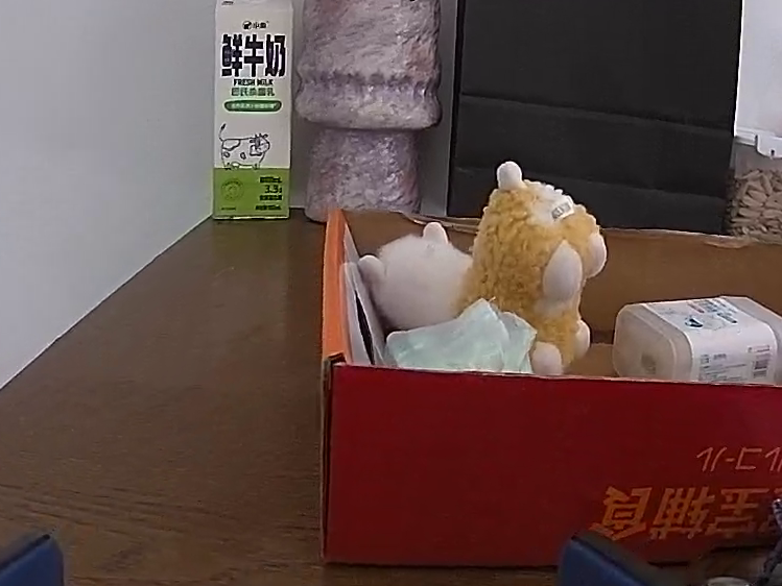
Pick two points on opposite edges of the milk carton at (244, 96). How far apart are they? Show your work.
True span ≈ 6.9 cm
Edges: (215, 96), (291, 97)
Span in the image = √((291 − 215)² + (97 − 96)²) = 76 px
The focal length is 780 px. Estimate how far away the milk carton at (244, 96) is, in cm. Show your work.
Distance = focal length × true span / span in the image = 780 × 6.9 / 76 = 70.8 cm
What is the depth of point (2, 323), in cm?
93.2
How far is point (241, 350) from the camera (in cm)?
42.6
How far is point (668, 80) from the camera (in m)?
0.610
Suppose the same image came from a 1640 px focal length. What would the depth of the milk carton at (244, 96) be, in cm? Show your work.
Distance = focal length × true span / span in the image = 1640 × 6.9 / 76 = 148.9 cm
